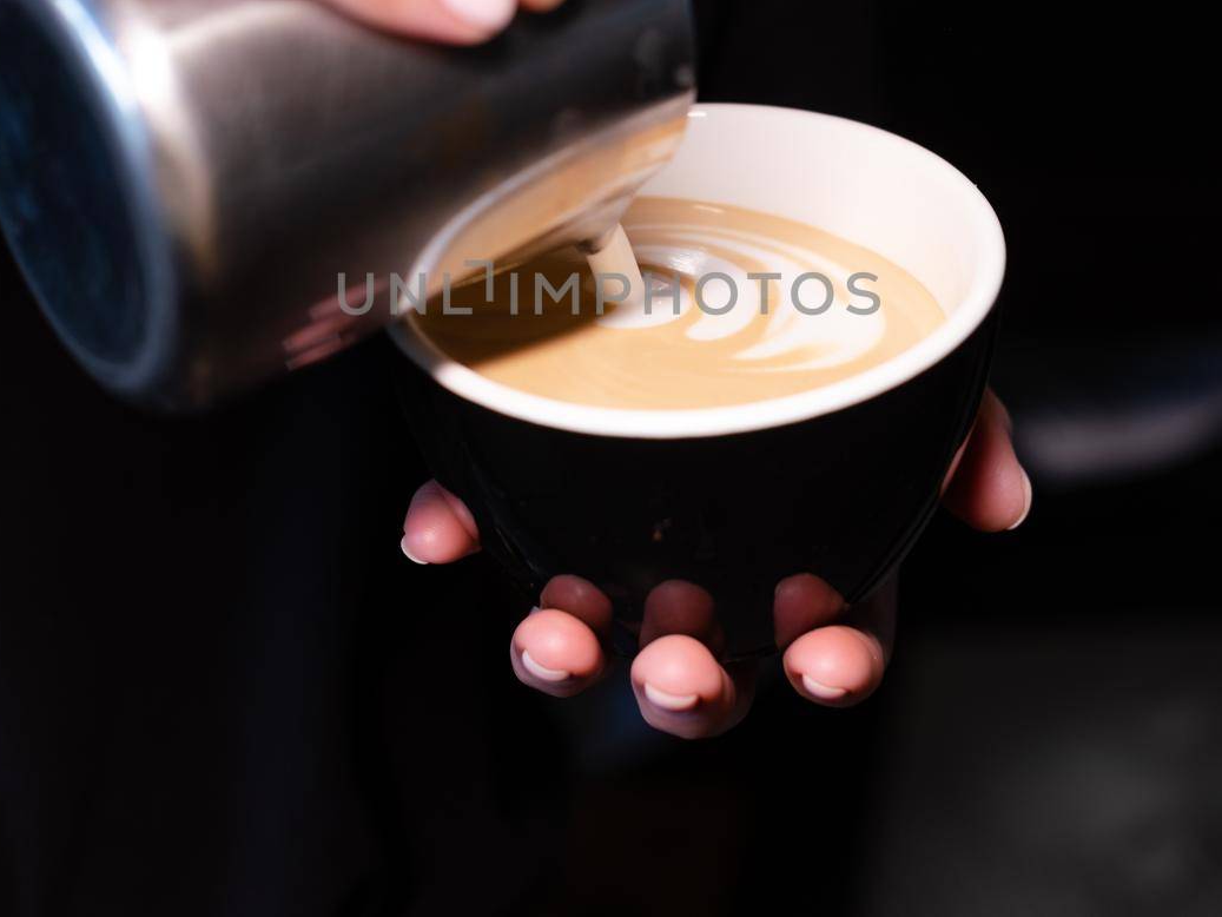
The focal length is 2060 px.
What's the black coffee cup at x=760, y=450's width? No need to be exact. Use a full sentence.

Side to side, the width of the black coffee cup at x=760, y=450 is about 10cm.

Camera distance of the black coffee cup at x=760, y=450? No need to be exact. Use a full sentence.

From where the picture was taken, the black coffee cup at x=760, y=450 is about 33cm away.

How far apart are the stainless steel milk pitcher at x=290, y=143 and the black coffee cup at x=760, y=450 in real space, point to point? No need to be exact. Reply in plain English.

Straight-line distance, the stainless steel milk pitcher at x=290, y=143 to the black coffee cup at x=760, y=450: 9cm.

